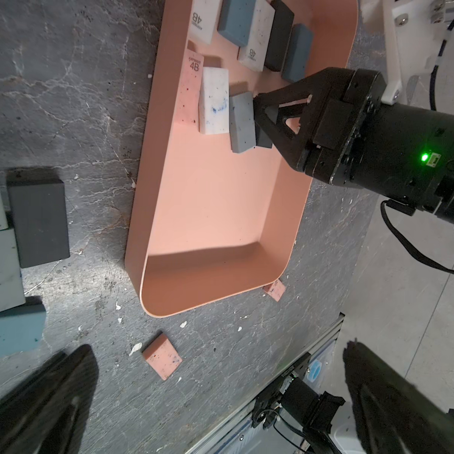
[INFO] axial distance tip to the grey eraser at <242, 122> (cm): 16.1
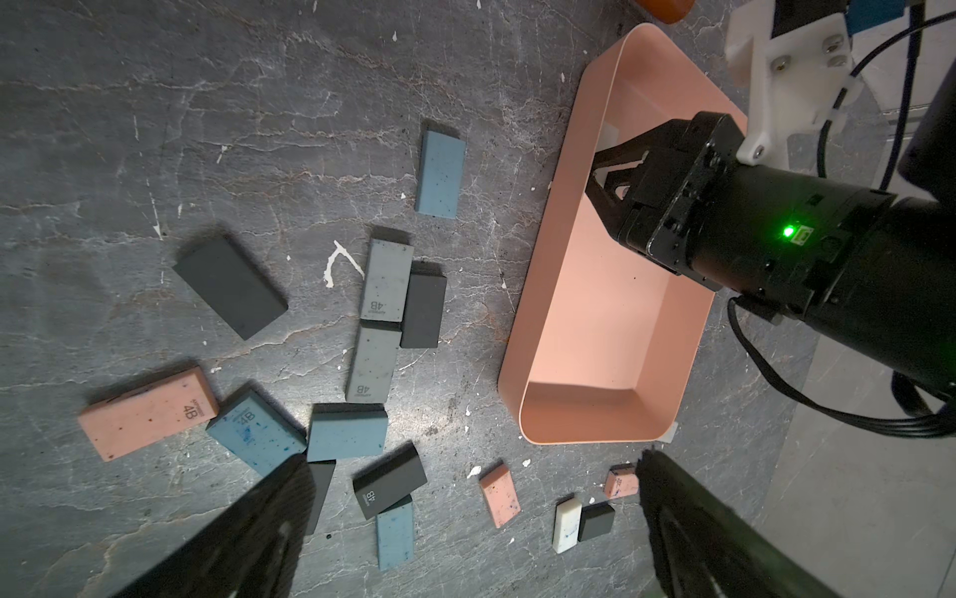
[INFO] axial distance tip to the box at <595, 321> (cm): 18.3
